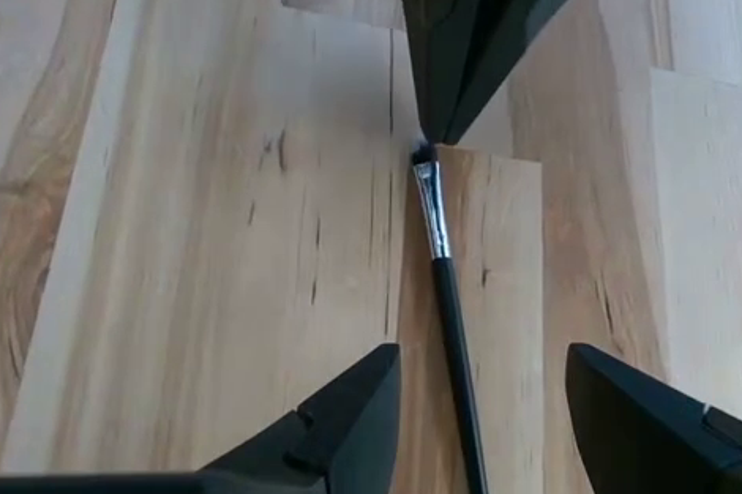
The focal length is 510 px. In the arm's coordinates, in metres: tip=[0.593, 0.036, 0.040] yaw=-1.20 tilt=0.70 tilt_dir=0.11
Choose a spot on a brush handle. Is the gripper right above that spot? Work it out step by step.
Brush handle: at (445, 288)
Where the gripper would land: (455, 378)
Offset right in the picture ≈ -0.003 m
Offset up in the picture ≈ 0.025 m
Picture right, in the arm's axes = (cos(yaw), sin(yaw)) = (cos(-1.20), sin(-1.20)) = (0.362, -0.932)
Picture up, in the arm's axes = (-sin(yaw), cos(yaw)) = (0.932, 0.362)
Move = offset right × picture right + offset up × picture up = -0.003 × (0.362, -0.932) + 0.025 × (0.932, 0.362) = (0.022, 0.012) m
Target = tip + move = (0.593, 0.036) + (0.022, 0.012) = (0.615, 0.048) m
Distance to move = √(0.022² + 0.012²) = 0.025 m
Lined up (within 0.02 m)? 0.025 ≥ 0.02, so no
